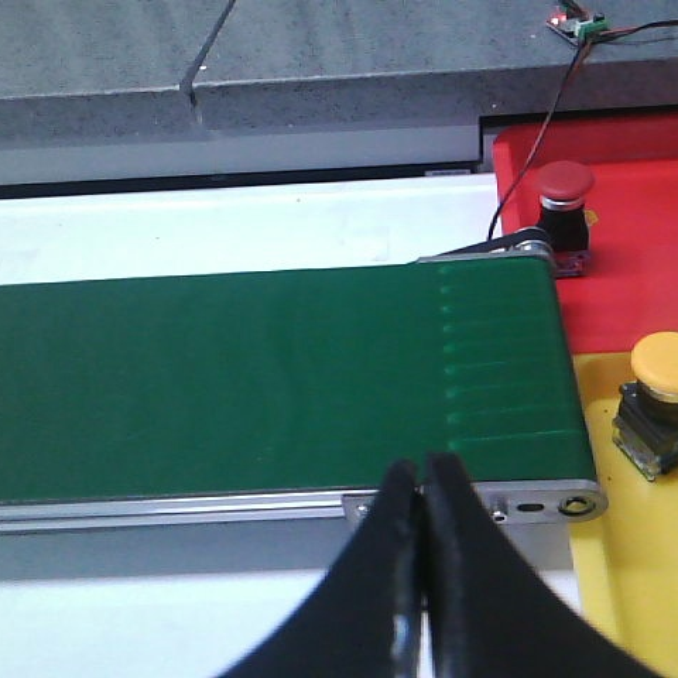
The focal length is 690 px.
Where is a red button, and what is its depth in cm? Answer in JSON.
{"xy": [564, 180], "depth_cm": 43.9}
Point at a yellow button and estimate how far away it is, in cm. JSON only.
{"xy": [670, 360], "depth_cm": 32.8}
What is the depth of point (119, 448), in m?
0.327
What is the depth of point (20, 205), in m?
0.607
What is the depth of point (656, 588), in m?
0.329
